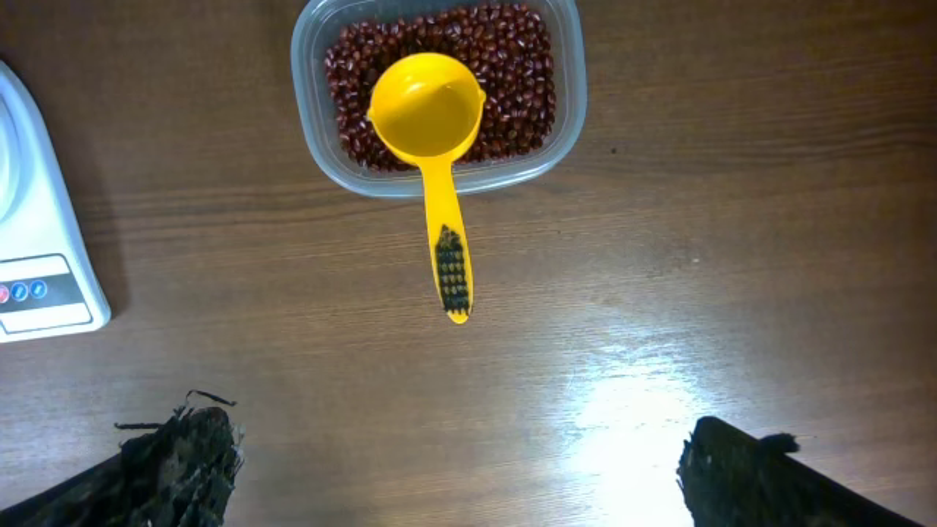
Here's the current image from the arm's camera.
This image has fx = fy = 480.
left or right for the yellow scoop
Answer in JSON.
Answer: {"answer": "left"}
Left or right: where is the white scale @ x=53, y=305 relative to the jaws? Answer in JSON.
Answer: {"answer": "left"}
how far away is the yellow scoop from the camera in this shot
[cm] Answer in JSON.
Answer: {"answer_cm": 28.0}
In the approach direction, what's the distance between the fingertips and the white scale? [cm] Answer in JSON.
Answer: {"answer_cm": 22.7}
